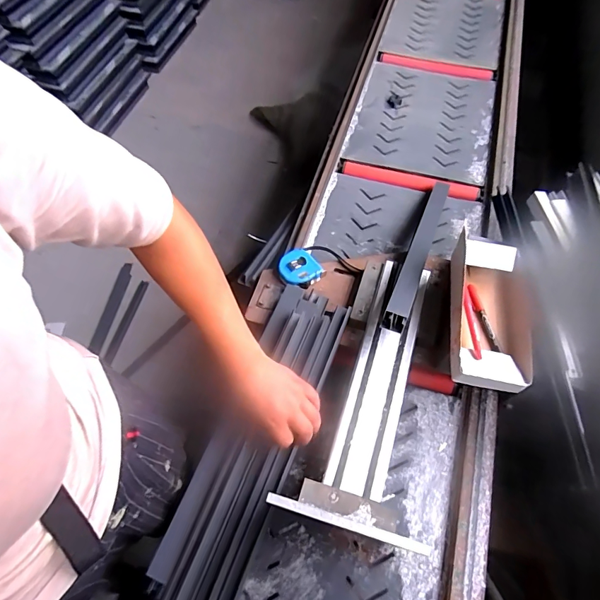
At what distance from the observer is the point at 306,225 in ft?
2.71

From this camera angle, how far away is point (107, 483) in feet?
1.35

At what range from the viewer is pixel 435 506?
1.891 ft

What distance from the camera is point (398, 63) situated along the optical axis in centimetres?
110.9

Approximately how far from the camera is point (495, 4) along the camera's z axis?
1.22 m

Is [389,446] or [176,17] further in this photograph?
[176,17]

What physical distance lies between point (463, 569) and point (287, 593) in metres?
0.25

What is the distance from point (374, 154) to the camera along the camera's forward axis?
945 mm

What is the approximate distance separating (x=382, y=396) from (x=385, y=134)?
68.1 cm

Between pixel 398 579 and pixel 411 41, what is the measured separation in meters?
1.32

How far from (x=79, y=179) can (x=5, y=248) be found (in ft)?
0.23

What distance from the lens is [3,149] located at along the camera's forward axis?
0.22m

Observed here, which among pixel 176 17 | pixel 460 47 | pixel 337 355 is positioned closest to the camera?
pixel 337 355

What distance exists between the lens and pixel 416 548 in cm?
41.7

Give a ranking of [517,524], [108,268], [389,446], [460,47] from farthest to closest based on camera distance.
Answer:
[108,268] > [460,47] > [517,524] > [389,446]

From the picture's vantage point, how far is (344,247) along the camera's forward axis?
31.97 inches

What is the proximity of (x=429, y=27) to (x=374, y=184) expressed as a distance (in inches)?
26.75

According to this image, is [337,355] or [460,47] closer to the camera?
[337,355]

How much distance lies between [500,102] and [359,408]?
923 millimetres

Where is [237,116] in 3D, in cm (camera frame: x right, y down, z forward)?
(-31.5, -93.9, 211.4)

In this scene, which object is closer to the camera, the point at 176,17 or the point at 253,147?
the point at 253,147

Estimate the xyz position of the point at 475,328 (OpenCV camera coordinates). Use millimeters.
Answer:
(253, 40, 567)

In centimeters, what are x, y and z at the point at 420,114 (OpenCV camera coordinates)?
(30.7, -47.2, 102.6)
